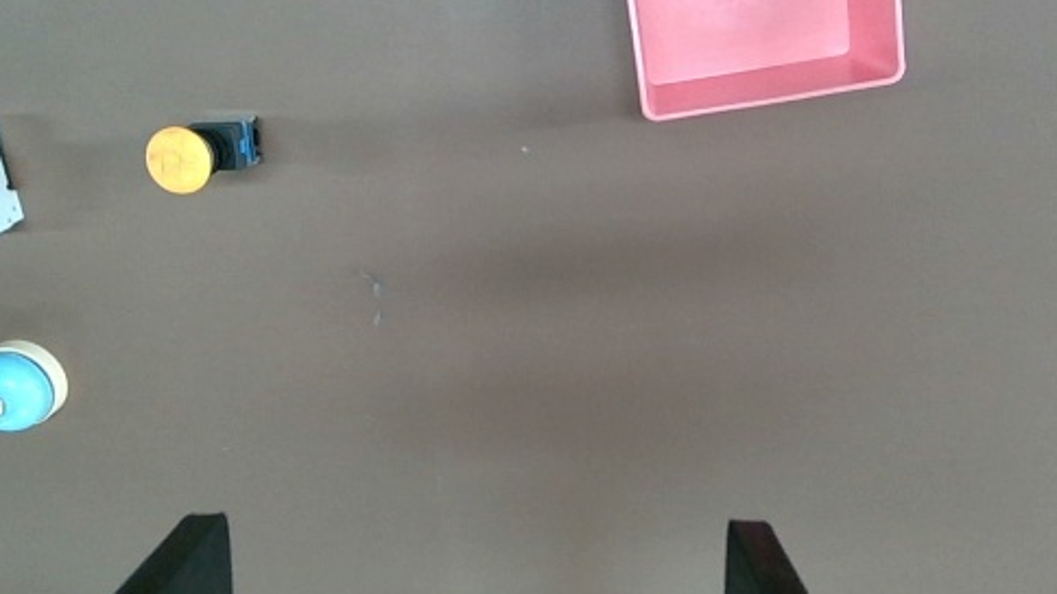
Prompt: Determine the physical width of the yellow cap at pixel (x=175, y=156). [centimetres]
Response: 3.9 centimetres

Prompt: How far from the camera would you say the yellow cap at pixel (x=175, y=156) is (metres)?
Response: 0.483 metres

